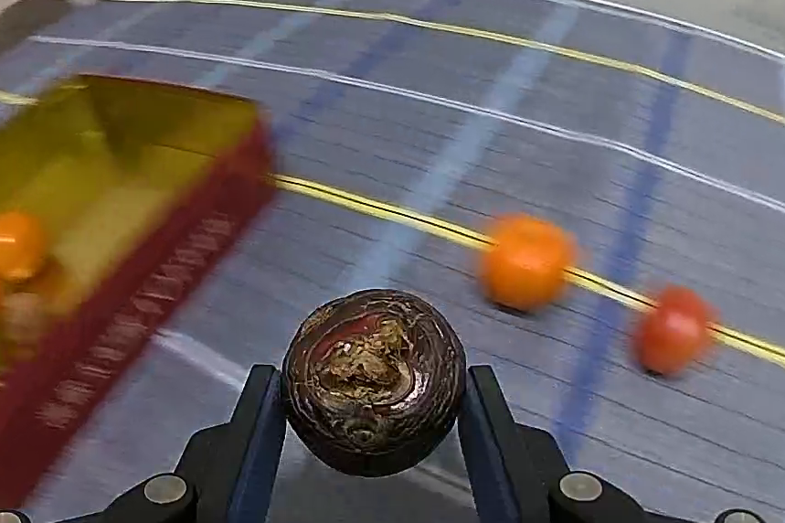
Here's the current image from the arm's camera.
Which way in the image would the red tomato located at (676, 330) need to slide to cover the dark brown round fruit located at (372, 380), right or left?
left
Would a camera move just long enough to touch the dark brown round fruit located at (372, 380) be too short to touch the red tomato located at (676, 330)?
yes
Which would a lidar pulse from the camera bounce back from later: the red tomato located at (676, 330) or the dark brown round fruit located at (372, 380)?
the red tomato
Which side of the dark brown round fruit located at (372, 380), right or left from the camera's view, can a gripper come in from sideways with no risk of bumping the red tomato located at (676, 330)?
left
